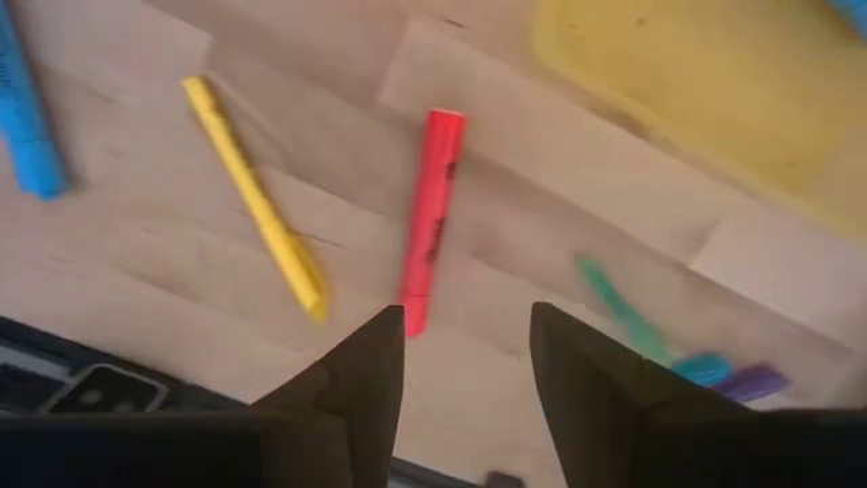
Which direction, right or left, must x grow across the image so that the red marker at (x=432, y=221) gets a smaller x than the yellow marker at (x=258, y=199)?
left
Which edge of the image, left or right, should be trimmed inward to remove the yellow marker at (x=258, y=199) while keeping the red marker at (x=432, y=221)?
left
